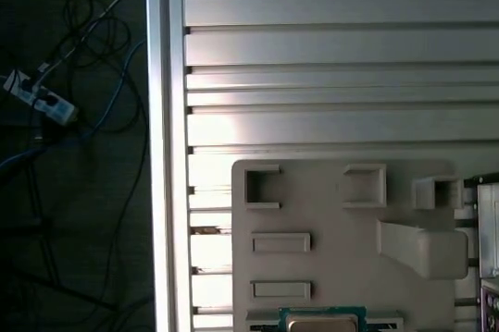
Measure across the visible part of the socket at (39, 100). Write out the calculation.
Physical size ~ 7.1 cm
Edge pixels: (35, 108), (47, 89)
Size in the image = sqrt((47 - 35)**2 + (108 - 89)**2) = 22 px
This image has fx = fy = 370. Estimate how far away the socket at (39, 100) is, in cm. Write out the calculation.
Depth = focal length * physical size / size in the image = 370 * 7.1 / 22 = 119.4 cm
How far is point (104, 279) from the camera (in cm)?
119.0
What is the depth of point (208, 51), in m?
0.362
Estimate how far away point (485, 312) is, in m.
0.348
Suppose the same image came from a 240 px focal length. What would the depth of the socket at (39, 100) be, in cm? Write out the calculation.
Depth = focal length * physical size / size in the image = 240 * 7.1 / 22 = 77.5 cm
